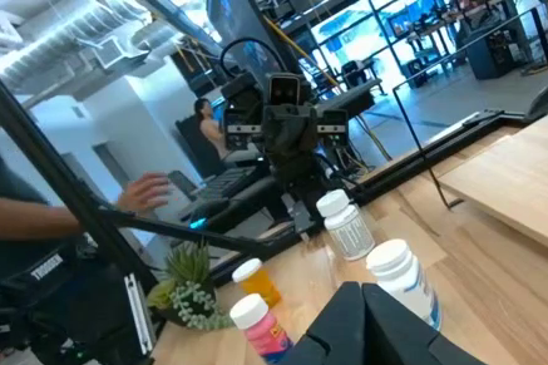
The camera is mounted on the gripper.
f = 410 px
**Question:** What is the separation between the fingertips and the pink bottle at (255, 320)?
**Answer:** 337 mm.

